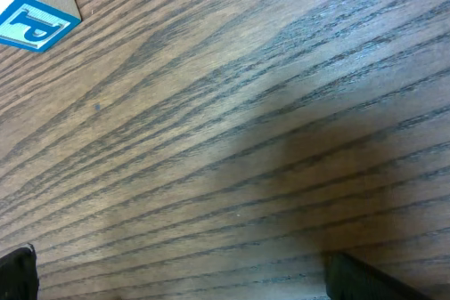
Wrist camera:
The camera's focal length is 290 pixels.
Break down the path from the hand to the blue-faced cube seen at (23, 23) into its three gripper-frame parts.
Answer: To get to the blue-faced cube seen at (23, 23): 6.7cm to the left, 7.3cm up and 5.5cm forward.
